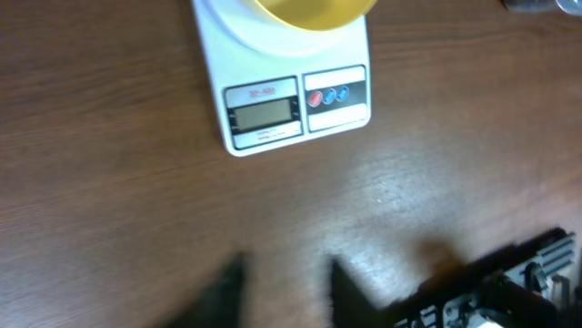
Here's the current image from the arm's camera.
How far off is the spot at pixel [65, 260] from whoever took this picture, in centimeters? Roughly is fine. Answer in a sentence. The spot at pixel [65, 260] lies at roughly 25 cm from the camera.
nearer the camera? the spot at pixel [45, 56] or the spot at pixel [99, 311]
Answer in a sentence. Comparing the spot at pixel [45, 56] and the spot at pixel [99, 311], the smaller distance from the camera belongs to the spot at pixel [45, 56].
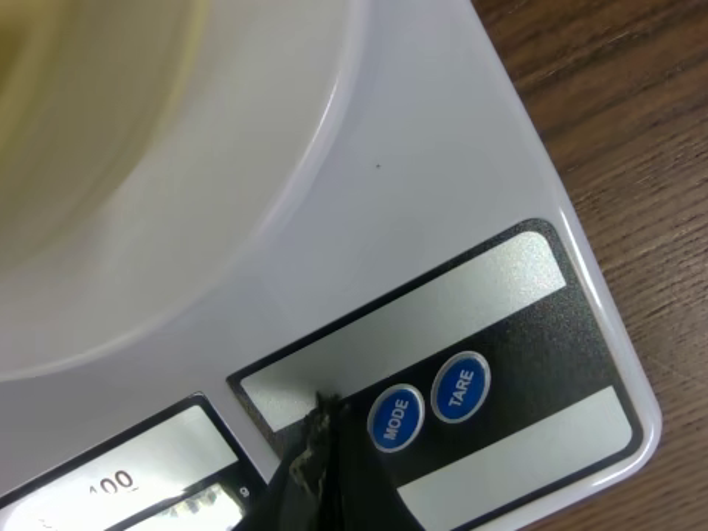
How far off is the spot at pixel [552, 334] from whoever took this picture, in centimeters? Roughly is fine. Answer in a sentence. The spot at pixel [552, 334] lies at roughly 9 cm from the camera.
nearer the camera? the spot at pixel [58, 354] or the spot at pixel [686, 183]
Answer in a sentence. Comparing the spot at pixel [58, 354] and the spot at pixel [686, 183], the smaller distance from the camera belongs to the spot at pixel [58, 354].
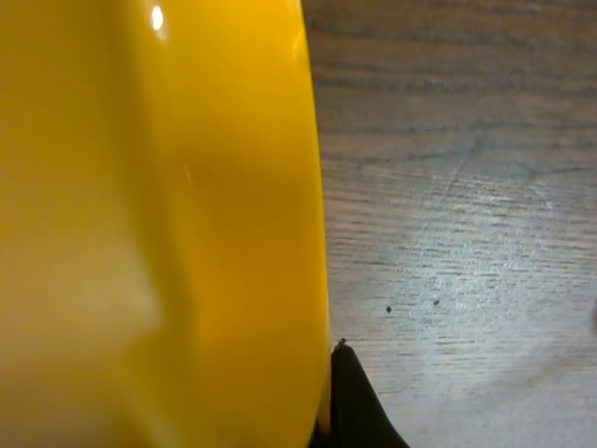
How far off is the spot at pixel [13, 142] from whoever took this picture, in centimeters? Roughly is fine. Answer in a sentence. The spot at pixel [13, 142] lies at roughly 8 cm from the camera.
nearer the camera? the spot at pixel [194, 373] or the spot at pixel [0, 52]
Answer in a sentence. Comparing the spot at pixel [194, 373] and the spot at pixel [0, 52], the smaller distance from the camera belongs to the spot at pixel [0, 52].
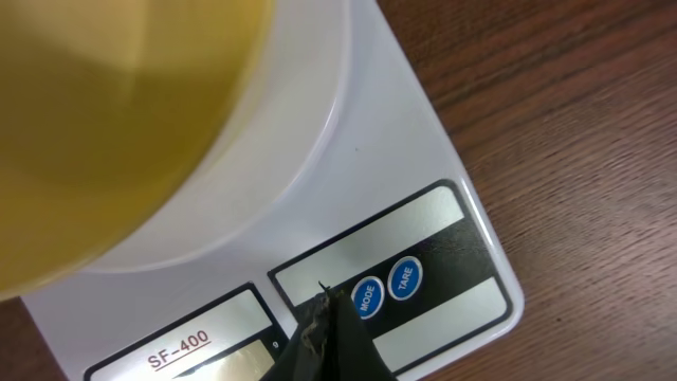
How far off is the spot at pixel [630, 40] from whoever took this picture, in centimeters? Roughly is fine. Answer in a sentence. The spot at pixel [630, 40] lies at roughly 13 cm from the camera.
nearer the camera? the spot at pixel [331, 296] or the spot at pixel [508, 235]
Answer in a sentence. Comparing the spot at pixel [331, 296] and the spot at pixel [508, 235], the smaller distance from the camera belongs to the spot at pixel [331, 296].
